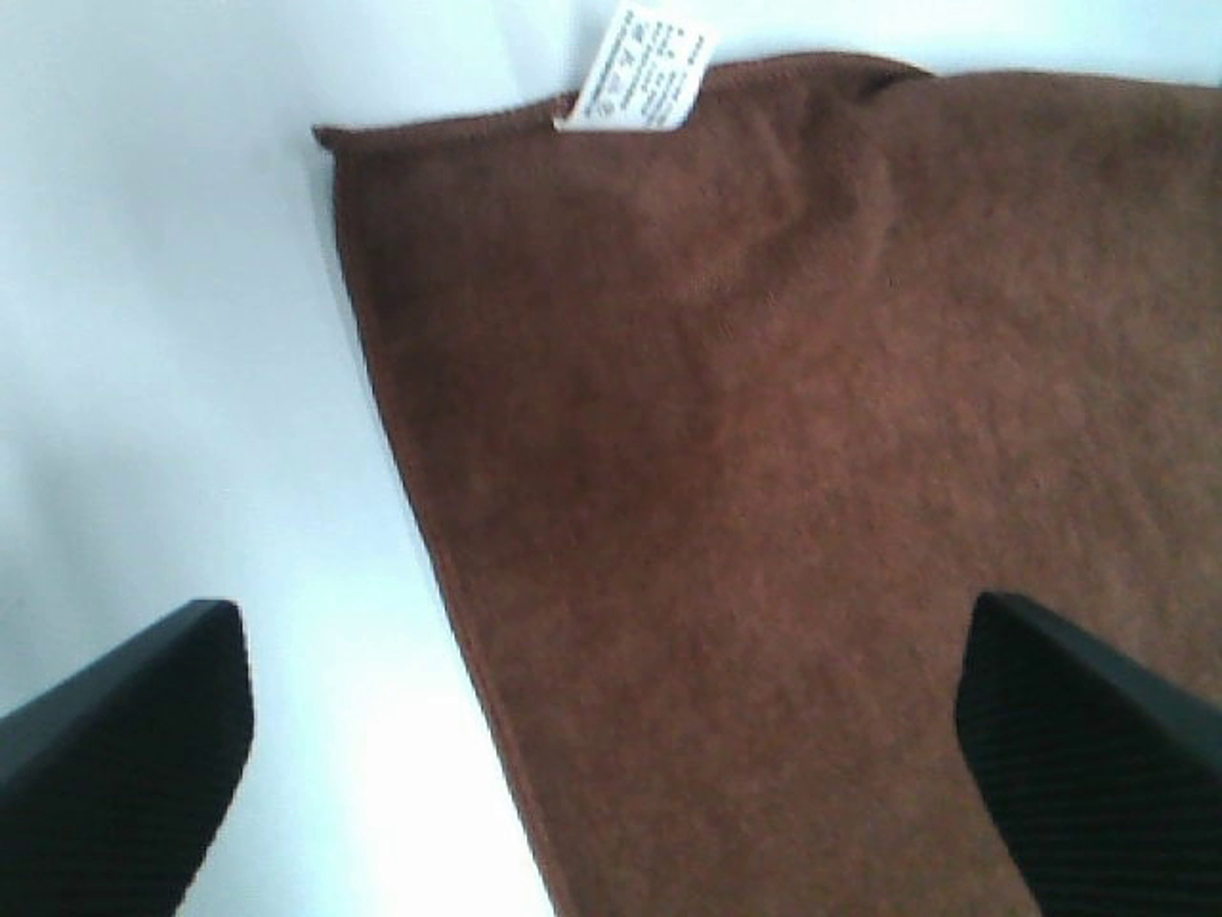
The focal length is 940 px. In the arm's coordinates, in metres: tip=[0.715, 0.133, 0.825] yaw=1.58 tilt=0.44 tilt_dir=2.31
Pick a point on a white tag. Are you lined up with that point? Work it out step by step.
White tag: pixel (642, 85)
Going straight down, the gripper lands at: (455, 527)
Error right in the image ≈ 0.040 m
Error up in the image ≈ 0.099 m
Image right, in the arm's axes = (cos(yaw), sin(yaw)) = (cos(1.58), sin(1.58)) = (-0.009, 1.000)
Image up, in the arm's axes = (-sin(yaw), cos(yaw)) = (-1.000, -0.009)
Move = error right × image right + error up × image up = 0.040 × (-0.009, 1.000) + 0.099 × (-1.000, -0.009) = (-0.099, 0.039) m
Goal = tip + move = (0.715, 0.133) + (-0.099, 0.039) = (0.616, 0.172) m
Length of the move = √((-0.099)² + 0.039²) = 0.106 m
Lined up (within 0.02 m)? 0.106 ≥ 0.02, so no
